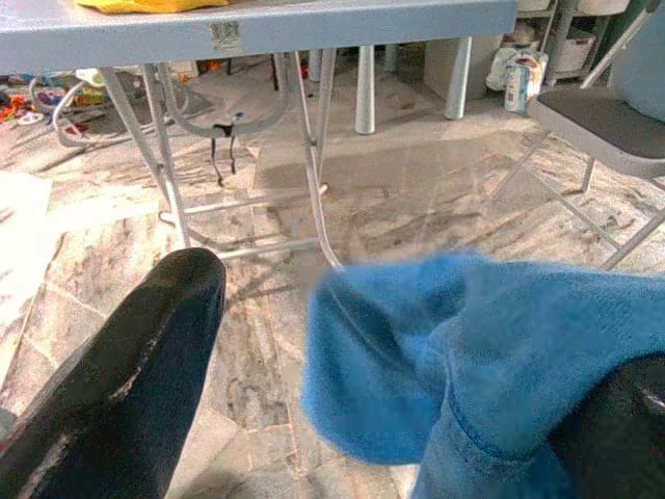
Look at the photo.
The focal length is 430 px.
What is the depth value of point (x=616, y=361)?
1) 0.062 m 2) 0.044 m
1) 0.062 m
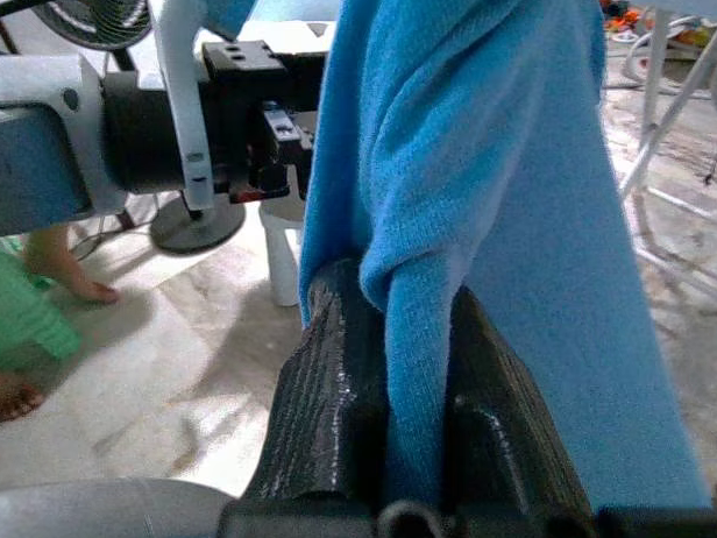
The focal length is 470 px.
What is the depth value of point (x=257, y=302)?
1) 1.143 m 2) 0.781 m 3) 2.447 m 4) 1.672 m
1) 1.143 m
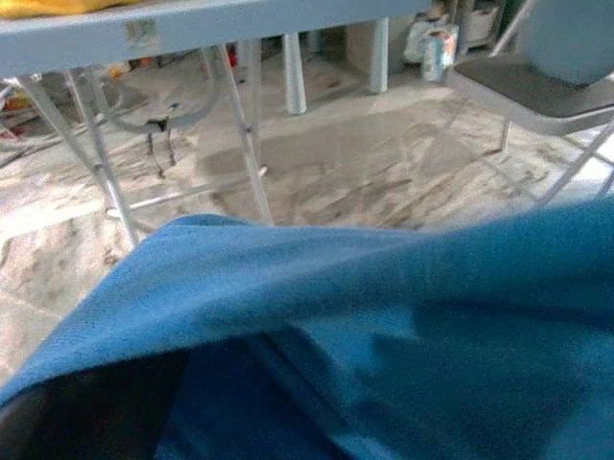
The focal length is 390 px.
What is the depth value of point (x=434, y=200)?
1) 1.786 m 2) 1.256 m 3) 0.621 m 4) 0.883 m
2) 1.256 m
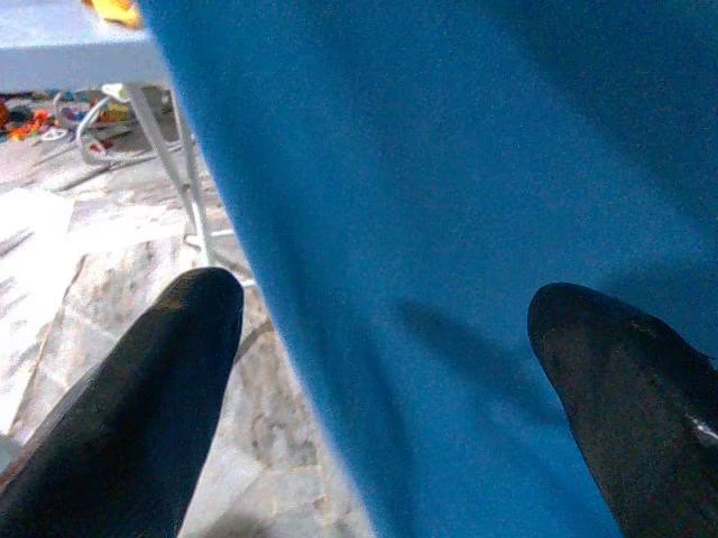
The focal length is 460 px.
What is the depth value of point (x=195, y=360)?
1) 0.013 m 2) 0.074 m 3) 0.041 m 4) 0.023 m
2) 0.074 m
